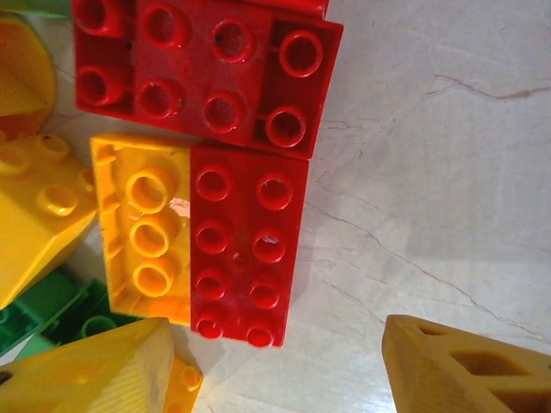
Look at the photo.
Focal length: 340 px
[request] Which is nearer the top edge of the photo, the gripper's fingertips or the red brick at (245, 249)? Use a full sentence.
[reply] The red brick at (245, 249) is closer to the top edge than the gripper's fingertips.
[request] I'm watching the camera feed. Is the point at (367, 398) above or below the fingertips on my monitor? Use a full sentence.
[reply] In the camera image, the point at (367, 398) is below the fingertips.
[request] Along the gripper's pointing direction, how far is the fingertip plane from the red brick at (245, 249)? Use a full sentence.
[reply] The gripper's remaining advance to be level with the red brick at (245, 249) is 1.3 centimeters.
